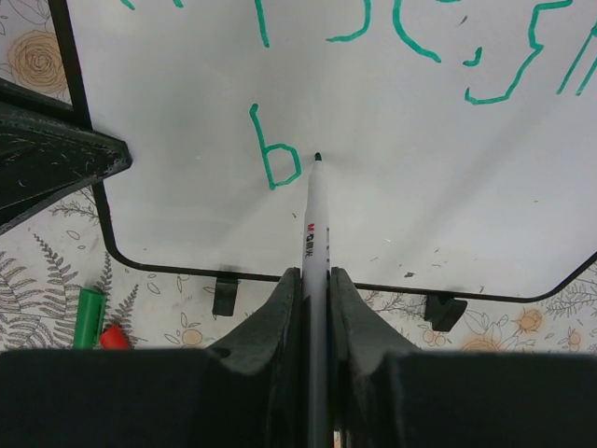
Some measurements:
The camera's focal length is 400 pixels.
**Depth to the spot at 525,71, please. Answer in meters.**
around 0.156 meters

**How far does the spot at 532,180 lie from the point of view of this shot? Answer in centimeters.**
around 19.9 centimeters

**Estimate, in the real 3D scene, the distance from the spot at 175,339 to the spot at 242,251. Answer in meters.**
around 0.085 meters

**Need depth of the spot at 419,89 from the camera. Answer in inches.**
around 6.4 inches

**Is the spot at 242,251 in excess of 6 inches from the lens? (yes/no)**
yes

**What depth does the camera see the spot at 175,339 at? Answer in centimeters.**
around 27.0 centimeters

